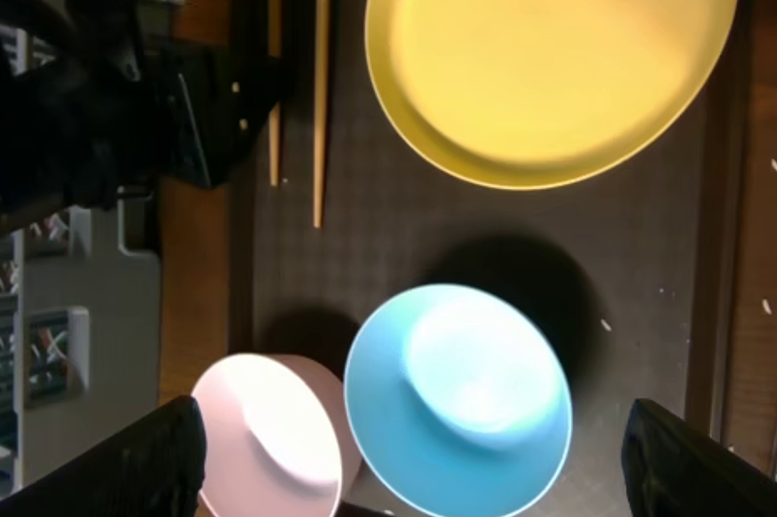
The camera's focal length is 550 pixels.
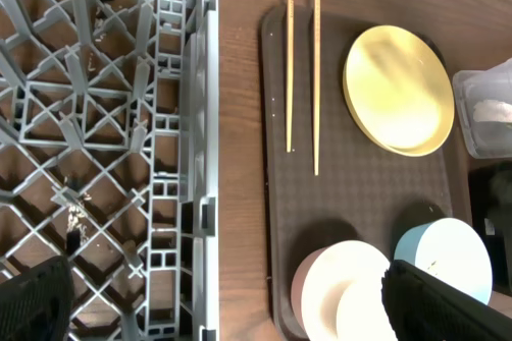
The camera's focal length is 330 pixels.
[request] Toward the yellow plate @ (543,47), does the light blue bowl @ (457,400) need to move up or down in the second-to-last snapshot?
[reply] up
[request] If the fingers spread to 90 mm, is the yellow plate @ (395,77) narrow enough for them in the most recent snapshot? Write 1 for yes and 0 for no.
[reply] 0
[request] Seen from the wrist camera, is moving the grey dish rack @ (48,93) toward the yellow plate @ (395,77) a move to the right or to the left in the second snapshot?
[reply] right
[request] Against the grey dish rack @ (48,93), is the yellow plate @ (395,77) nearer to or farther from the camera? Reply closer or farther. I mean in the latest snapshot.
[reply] farther
